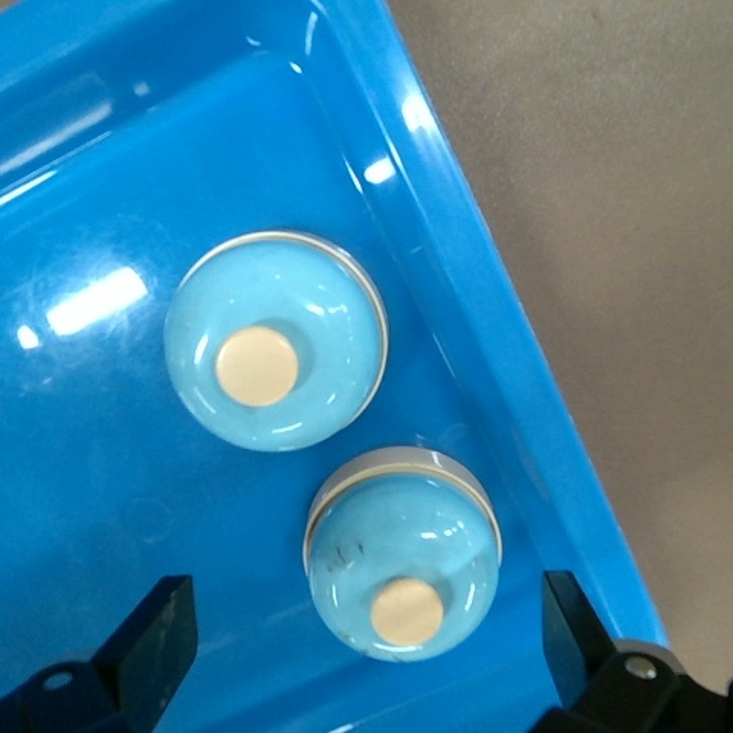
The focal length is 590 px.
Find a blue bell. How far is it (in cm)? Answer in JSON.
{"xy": [403, 573], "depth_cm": 16.3}
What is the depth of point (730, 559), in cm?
21.2
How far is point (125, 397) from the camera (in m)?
0.186
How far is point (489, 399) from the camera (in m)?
0.171
